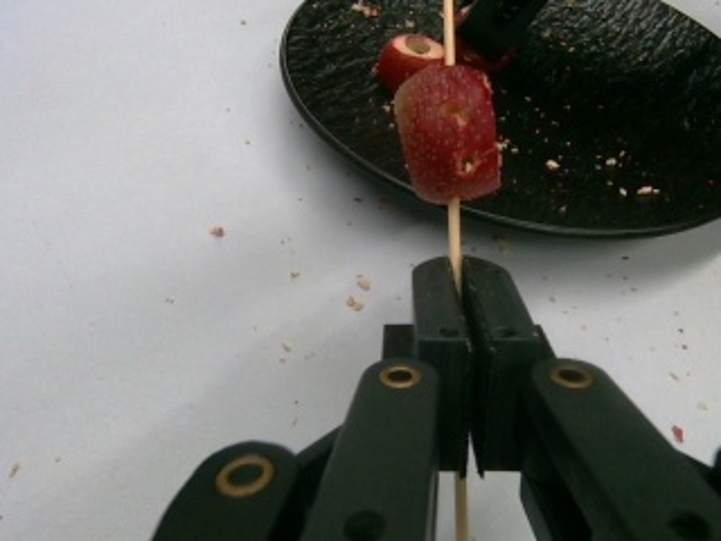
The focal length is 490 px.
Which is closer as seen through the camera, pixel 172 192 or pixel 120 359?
pixel 120 359

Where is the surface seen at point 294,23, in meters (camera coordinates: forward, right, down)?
(0.213, -0.028, -0.106)

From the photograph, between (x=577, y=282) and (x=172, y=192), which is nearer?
(x=577, y=282)

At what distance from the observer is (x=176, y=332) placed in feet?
0.49

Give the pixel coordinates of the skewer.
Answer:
(451, 231)

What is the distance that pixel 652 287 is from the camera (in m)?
0.16

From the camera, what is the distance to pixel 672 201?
15.8cm

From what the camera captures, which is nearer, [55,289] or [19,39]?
[55,289]

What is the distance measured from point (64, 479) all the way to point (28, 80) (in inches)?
7.05

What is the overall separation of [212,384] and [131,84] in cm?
15.2

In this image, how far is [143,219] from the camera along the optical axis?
0.573 ft

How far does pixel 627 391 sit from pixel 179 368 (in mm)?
129

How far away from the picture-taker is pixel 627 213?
0.506ft

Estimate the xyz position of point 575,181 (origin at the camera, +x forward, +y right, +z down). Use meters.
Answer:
(0.173, 0.079, -0.033)

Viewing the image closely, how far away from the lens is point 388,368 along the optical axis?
74mm

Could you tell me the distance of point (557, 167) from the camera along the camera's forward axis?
0.589 ft

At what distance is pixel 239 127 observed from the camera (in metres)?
0.21
